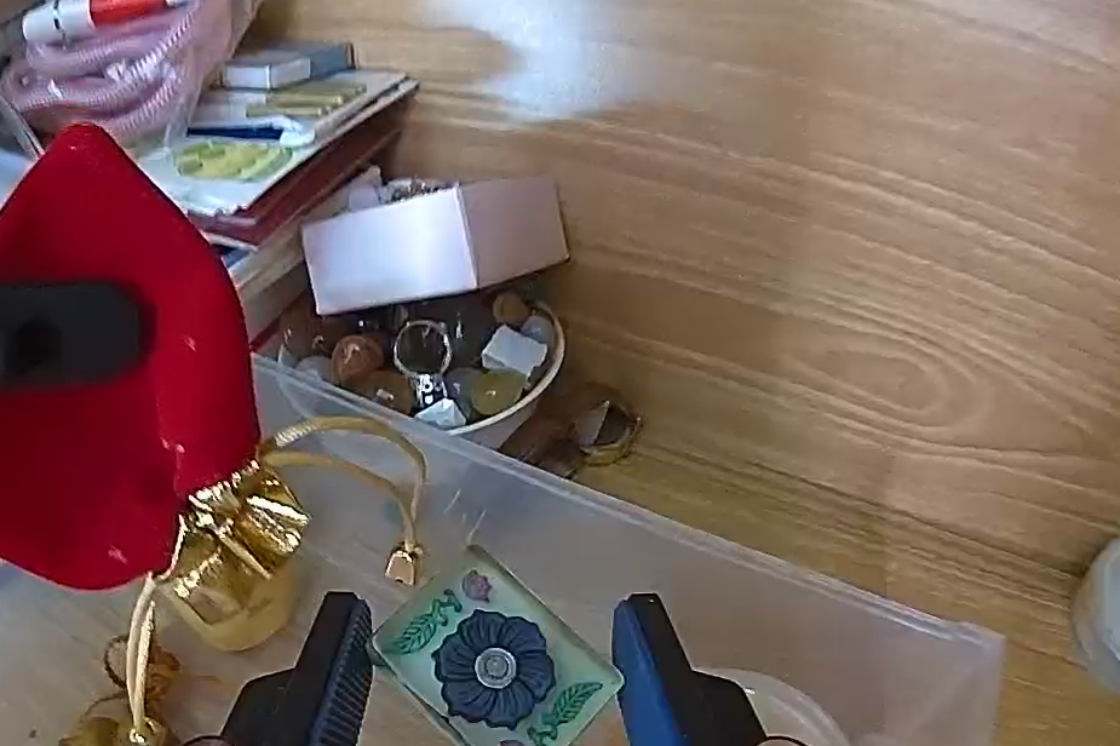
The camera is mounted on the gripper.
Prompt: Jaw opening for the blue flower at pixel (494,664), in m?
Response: 0.020 m

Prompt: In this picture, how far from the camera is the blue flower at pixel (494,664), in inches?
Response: 4.5 in

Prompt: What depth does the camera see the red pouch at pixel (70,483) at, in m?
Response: 0.127 m

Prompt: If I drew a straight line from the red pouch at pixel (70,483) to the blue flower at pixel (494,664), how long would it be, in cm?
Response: 8.6 cm

